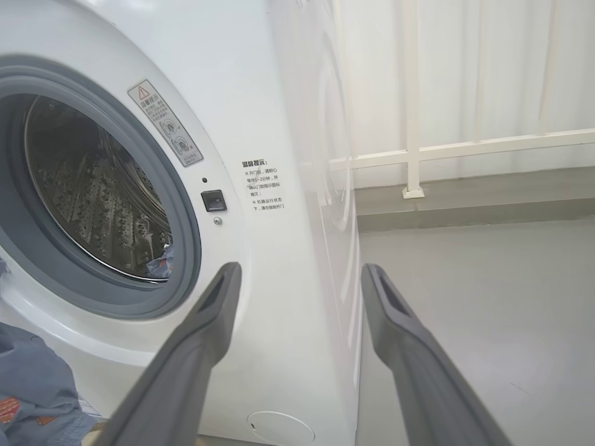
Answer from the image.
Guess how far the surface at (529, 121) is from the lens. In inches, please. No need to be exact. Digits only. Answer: 40
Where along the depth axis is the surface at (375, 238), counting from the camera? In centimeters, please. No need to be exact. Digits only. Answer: 111
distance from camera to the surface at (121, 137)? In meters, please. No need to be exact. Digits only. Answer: 0.30
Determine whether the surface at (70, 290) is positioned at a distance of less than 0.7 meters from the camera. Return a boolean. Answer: True
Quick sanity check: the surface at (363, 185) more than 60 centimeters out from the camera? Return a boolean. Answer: True
